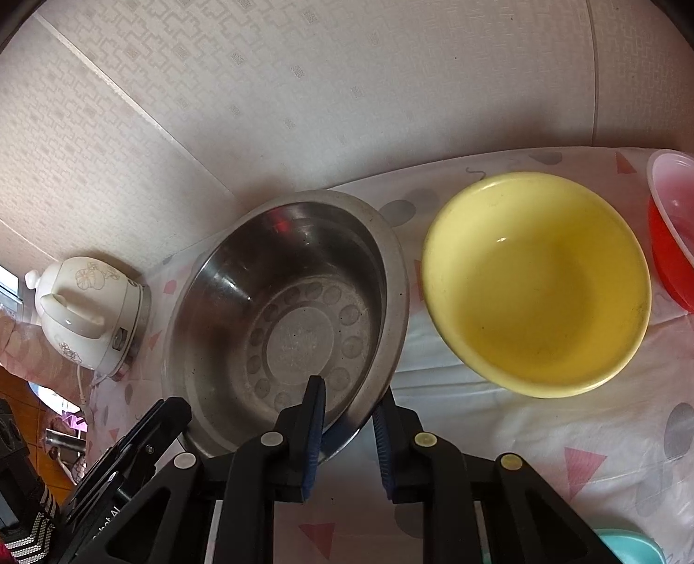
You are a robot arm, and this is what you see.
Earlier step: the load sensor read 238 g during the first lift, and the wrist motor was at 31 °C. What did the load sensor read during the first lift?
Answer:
238 g
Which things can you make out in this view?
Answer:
Metal basin, yellow bowl, white kettle, red container, part of a teal item, patterned tablecloth, black gripper
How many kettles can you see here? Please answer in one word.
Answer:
One
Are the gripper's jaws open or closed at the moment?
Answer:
The gripper is slightly open, with the basin's rim between its jaws.
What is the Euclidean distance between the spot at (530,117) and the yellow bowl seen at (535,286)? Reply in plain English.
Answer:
I'd say 17.7 centimeters.
